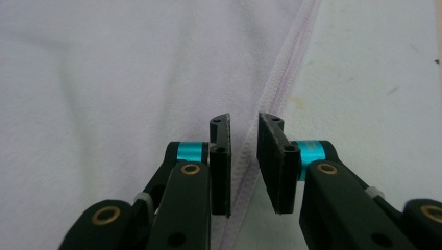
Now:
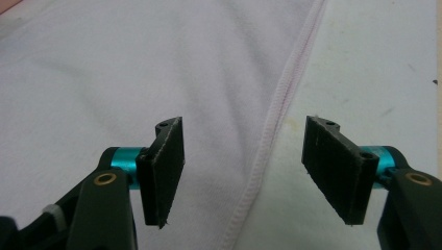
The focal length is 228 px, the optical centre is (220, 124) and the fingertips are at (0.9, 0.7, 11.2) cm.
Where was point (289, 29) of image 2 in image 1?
[287, 7]
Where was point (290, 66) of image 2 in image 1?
[289, 43]
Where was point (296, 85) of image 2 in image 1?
[299, 63]
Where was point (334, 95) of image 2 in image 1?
[338, 73]
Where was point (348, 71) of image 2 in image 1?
[352, 49]
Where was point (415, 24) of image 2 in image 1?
[415, 6]
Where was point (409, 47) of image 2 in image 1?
[410, 28]
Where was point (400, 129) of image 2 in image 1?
[406, 108]
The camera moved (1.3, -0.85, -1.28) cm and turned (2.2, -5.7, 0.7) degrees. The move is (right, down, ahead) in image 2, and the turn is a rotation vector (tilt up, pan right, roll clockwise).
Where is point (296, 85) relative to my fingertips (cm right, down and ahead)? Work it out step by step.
In image 1: (299, 63)
Lens distortion: small
Corrected for the turn = (299, 63) rotated by (-2.2, 5.7, -0.7) degrees = (324, 69)
Disparity in x = 324 - 296 = 28 px
Pixels from centre = 324 - 220 = 104 px
Depth = (focal length × move right - pixels from centre × move ahead) / disparity = (228 × 1.3 - 104 × (-1.28)) / 28 = (296.4 - (-133.12)) / 28 = 429.52 / 28 = 15.3 cm
Right of the camera = (x - centre x) × depth / focal length = (296 - 220) × 15.3 / 228 = 5.1 cm
Down from the camera = (y - centre y) × depth / focal length = (85 - 124) × 15.3 / 228 = -2.6 cm
From the fingertips = (right, down, depth) - fingertips = (5.1, -2.6, 15.3) - (0.9, 0.7, 11.2) = (4.2, -3.3, 4.1) cm
Between the fingers? no
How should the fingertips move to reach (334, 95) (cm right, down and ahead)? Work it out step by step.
In image 1: (338, 73)
Lens distortion: small
Corrected for the turn = (338, 73) rotated by (-2.2, 5.7, -0.7) degrees = (367, 78)
Disparity in x = 367 - 334 = 33 px
Pixels from centre = 367 - 220 = 147 px
Depth = (focal length × move right - pixels from centre × move ahead) / disparity = (228 × 1.3 - 147 × (-1.28)) / 33 = (296.4 - (-188.16)) / 33 = 484.56 / 33 = 14.7 cm
Right of the camera = (x - centre x) × depth / focal length = (334 - 220) × 14.7 / 228 = 7.3 cm
Down from the camera = (y - centre y) × depth / focal length = (95 - 124) × 14.7 / 228 = -1.9 cm
From the fingertips = (right, down, depth) - fingertips = (7.3, -1.9, 14.7) - (0.9, 0.7, 11.2) = (6.4, -2.6, 3.5) cm
Between the fingers? no
